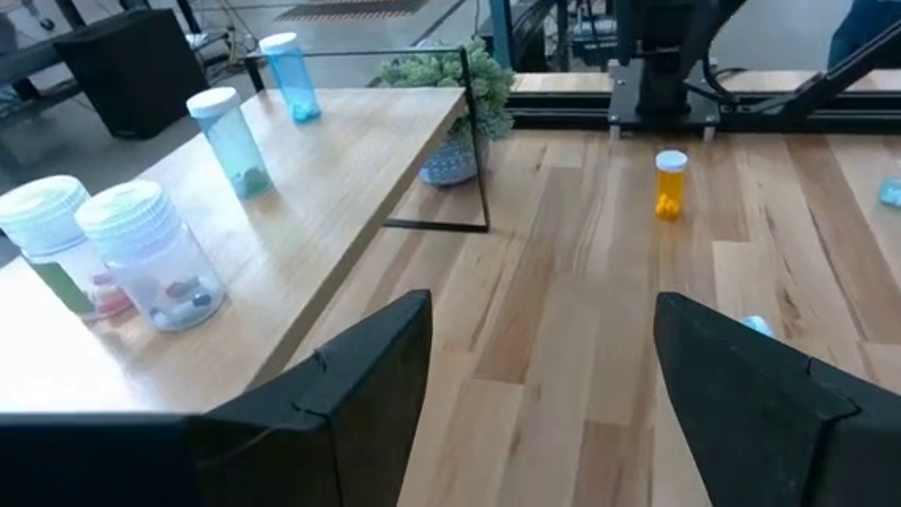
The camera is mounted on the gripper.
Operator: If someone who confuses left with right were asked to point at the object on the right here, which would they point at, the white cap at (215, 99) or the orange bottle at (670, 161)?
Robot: the white cap
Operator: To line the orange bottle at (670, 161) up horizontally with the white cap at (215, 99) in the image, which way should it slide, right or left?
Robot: left
